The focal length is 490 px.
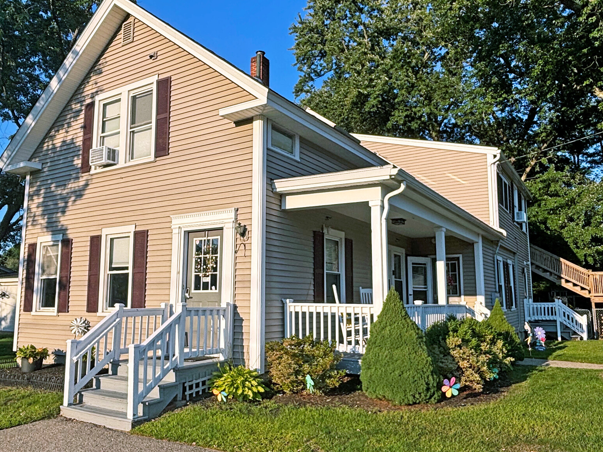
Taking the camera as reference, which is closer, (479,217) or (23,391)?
(23,391)

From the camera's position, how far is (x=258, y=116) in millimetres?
8099

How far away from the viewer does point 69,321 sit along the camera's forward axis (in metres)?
9.93

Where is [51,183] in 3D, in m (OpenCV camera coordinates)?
(-5.57, -0.95, 10.97)

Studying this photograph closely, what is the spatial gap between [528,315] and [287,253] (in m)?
13.6

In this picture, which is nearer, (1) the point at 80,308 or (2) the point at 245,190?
(2) the point at 245,190

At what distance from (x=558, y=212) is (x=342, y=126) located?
12.4 m

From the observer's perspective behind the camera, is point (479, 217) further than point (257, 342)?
Yes

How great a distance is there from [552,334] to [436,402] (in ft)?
48.4

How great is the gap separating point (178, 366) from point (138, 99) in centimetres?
571

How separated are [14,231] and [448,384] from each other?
16.8m

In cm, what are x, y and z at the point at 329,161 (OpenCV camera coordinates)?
(58, -134, 1033)

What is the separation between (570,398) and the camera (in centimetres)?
693

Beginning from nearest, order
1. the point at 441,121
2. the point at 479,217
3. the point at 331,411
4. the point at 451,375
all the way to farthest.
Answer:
the point at 331,411, the point at 451,375, the point at 479,217, the point at 441,121

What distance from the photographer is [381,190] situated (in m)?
7.72

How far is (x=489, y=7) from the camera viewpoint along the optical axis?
20.4 metres

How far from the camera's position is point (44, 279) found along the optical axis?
10.7 m

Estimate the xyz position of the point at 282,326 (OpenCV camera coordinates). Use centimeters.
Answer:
(-31, 165, 811)

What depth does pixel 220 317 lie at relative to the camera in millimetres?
7616

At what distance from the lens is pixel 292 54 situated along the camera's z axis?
3216 cm

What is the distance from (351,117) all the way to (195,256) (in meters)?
22.0

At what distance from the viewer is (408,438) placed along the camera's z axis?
511 centimetres

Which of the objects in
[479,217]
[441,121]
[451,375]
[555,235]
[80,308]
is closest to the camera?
[451,375]
